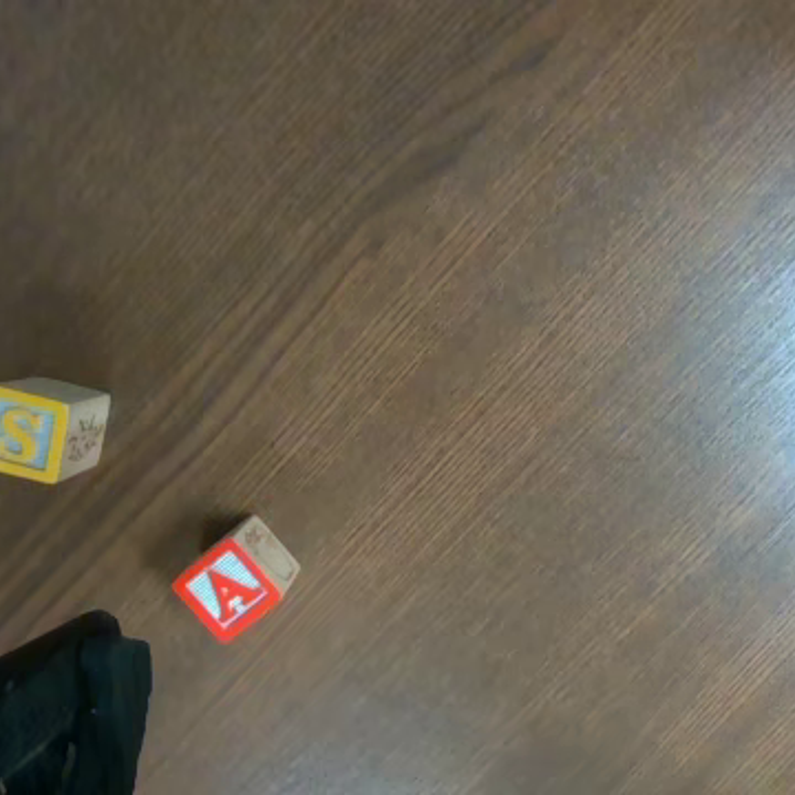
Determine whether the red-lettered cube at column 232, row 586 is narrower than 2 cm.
No

